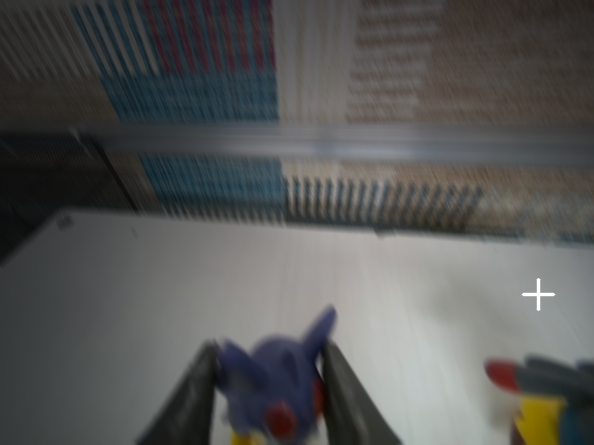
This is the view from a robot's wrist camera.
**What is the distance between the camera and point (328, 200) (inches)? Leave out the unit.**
14.3

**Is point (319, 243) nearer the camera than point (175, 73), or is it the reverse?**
point (319, 243)

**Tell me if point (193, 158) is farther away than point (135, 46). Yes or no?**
yes

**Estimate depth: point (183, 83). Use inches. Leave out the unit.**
10.5

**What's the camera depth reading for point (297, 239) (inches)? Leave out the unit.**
8.2

